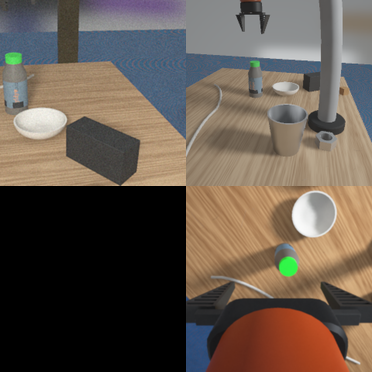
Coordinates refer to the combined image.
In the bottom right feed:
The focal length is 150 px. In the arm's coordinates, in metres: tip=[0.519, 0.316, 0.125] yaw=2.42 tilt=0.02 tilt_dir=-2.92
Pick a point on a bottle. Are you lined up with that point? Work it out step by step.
Bottle: pixel (287, 260)
Spot straight below the gripper: (276, 257)
Gap right in the picture ≈ 0.016 m
Gap up in the picture ≈ 0.002 m
Picture right, in the arm's axes = (cos(yaw), sin(yaw)) = (cos(2.42), sin(2.42)) = (-0.751, 0.661)
Picture up, in the arm's axes = (-sin(yaw), cos(yaw)) = (-0.661, -0.751)
Move = gap right × picture right + gap up × picture up = 0.016 × (-0.751, 0.661) + 0.002 × (-0.661, -0.751) = (-0.013, 0.009) m
Target = tip + move = (0.519, 0.316) + (-0.013, 0.009) = (0.506, 0.325) m
Distance to move = √((-0.013)² + 0.009²) = 0.016 m
Lined up (within 0.02 m)? 0.016 < 0.02, so yes
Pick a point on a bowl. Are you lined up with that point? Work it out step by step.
Bowl: pixel (314, 213)
Spot straight below the gripper: (276, 257)
Gap right in the picture ≈ 0.082 m
Gap up in the picture ≈ 0.078 m
Picture right, in the arm's axes = (cos(yaw), sin(yaw)) = (cos(2.42), sin(2.42)) = (-0.751, 0.661)
Picture up, in the arm's axes = (-sin(yaw), cos(yaw)) = (-0.661, -0.751)
Move = gap right × picture right + gap up × picture up = 0.082 × (-0.751, 0.661) + 0.078 × (-0.661, -0.751) = (-0.113, -0.004) m
Target = tip + move = (0.519, 0.316) + (-0.113, -0.004) = (0.406, 0.312) m
Distance to move = √((-0.113)² + (-0.004)²) = 0.113 m
Lined up (within 0.02 m)? 0.113 ≥ 0.02, so no
